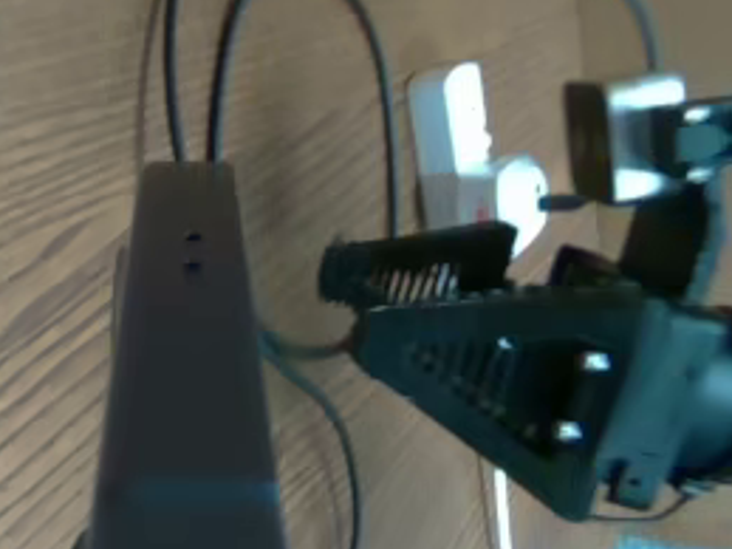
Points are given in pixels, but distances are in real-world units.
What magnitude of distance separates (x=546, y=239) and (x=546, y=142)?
81 mm

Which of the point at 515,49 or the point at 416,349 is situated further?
the point at 515,49

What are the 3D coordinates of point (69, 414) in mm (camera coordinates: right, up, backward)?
(-98, -47, -294)

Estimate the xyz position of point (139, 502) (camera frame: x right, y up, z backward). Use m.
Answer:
(-0.018, -0.018, -0.073)

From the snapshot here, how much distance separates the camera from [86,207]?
0.300 metres

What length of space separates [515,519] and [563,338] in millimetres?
472

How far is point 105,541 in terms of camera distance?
2.73 inches

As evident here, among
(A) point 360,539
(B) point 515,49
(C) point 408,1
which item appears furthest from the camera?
(B) point 515,49

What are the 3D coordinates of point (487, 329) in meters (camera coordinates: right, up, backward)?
(0.033, -0.016, -0.273)

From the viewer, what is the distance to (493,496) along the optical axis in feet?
2.166

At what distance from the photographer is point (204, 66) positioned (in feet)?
1.186

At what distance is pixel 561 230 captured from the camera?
0.805 meters

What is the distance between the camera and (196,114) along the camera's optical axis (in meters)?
0.357

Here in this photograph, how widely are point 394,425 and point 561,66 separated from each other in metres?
0.428

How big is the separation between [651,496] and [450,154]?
0.280 meters

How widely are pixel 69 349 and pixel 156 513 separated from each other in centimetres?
23.6

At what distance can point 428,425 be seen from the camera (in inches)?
22.32

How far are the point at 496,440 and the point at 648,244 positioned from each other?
101mm

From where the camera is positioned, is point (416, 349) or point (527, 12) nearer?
point (416, 349)

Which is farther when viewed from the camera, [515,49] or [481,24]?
[515,49]

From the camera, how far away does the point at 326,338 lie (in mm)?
451

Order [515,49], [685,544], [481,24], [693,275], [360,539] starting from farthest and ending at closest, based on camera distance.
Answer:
[685,544]
[515,49]
[481,24]
[360,539]
[693,275]

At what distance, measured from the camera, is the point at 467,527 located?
62.3 cm
